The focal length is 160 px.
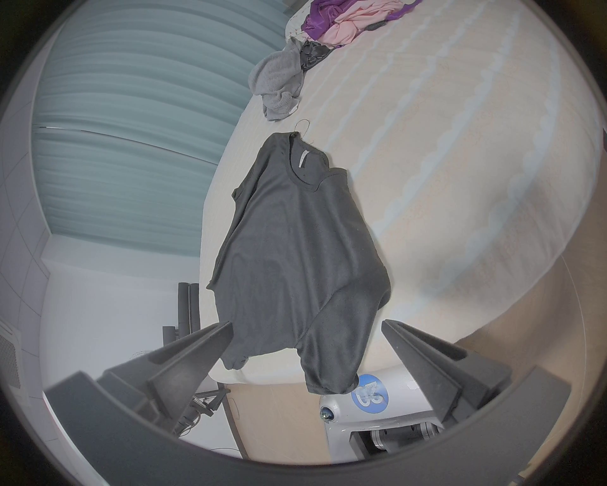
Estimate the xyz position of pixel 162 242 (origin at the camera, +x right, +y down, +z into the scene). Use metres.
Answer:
(-2.042, -0.003, 1.916)

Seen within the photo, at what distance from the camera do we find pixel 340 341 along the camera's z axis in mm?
157

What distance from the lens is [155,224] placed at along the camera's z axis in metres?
1.67

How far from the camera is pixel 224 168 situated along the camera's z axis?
2.890 ft

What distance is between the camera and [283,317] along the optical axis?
9.34 inches

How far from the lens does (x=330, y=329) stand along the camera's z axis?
0.550ft

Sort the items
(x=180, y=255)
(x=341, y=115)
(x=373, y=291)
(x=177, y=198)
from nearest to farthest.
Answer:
(x=373, y=291)
(x=341, y=115)
(x=177, y=198)
(x=180, y=255)

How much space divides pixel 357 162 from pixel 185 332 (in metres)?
2.48

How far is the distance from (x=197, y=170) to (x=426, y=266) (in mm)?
1915

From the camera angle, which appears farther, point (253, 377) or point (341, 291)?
point (253, 377)

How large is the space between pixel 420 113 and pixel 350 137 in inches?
3.83

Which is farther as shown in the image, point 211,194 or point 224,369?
point 211,194

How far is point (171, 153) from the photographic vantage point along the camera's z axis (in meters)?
1.17

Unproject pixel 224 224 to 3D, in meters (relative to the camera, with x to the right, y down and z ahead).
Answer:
(-0.304, -0.072, 0.597)

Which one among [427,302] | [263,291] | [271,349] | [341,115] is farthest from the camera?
[263,291]

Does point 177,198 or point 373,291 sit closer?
point 373,291

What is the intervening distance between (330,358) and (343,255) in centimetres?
12.0

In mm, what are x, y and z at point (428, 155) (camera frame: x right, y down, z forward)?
(120, -83, 121)

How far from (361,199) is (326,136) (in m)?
0.14

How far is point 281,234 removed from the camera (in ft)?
0.92

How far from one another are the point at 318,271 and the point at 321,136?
21.8cm

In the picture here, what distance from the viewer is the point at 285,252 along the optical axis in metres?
0.26

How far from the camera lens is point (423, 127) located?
0.403 ft
